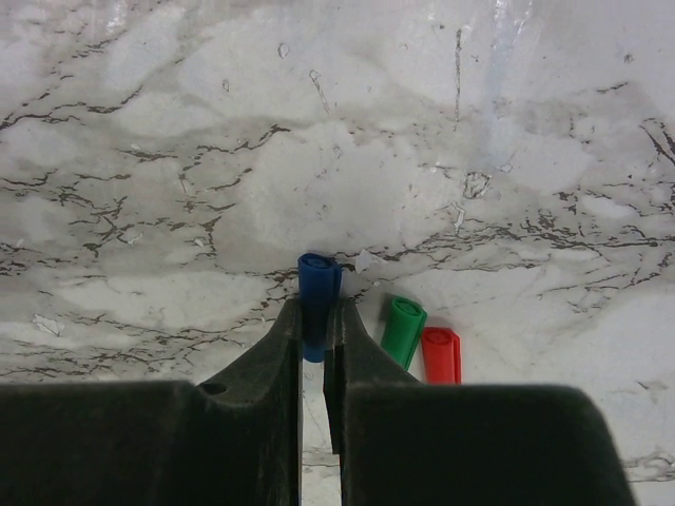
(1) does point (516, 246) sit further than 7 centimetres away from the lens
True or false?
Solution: True
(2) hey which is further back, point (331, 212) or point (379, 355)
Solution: Point (331, 212)
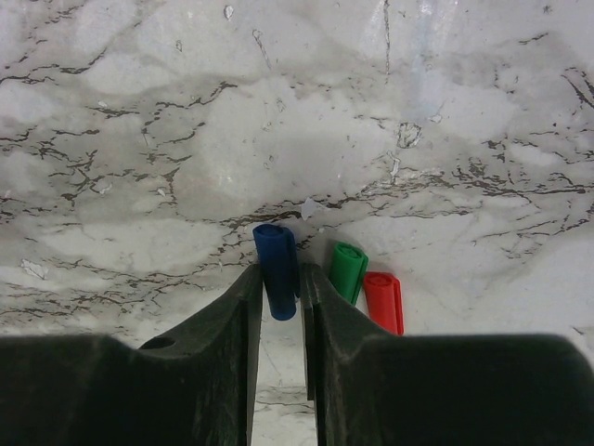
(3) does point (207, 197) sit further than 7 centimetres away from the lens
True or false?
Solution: True
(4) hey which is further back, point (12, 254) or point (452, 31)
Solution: Point (12, 254)
